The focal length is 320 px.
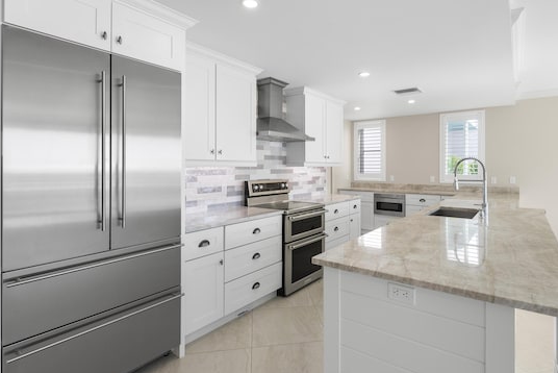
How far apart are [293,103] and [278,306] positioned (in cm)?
245

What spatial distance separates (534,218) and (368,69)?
1949 mm

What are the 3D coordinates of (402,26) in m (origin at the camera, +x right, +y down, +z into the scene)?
(0.88, -1.14, 2.17)

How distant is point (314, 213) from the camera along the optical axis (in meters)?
3.63

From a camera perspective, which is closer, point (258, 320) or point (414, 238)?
point (414, 238)

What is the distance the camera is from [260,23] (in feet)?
7.15

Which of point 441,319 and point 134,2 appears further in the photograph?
point 134,2

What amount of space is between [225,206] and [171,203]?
4.33ft

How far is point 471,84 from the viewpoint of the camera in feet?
11.9

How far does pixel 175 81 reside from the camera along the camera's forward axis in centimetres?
216

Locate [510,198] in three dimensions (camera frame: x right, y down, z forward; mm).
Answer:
(3005, 154, 3972)

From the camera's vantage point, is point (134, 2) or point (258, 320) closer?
point (134, 2)

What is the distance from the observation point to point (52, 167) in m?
1.62

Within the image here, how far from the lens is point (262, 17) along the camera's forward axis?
6.86 feet

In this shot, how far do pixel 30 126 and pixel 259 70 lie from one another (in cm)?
213

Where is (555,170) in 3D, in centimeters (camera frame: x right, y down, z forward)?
(409, -24, 448)

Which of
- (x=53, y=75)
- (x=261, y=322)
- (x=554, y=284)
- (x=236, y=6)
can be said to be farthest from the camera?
(x=261, y=322)

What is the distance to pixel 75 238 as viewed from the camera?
1.73m

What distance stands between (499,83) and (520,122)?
5.20ft

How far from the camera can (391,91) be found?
4.00 metres

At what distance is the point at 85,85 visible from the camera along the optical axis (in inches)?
67.9

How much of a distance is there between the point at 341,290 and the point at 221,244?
142cm

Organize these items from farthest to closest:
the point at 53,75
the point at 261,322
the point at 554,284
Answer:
the point at 261,322 → the point at 53,75 → the point at 554,284
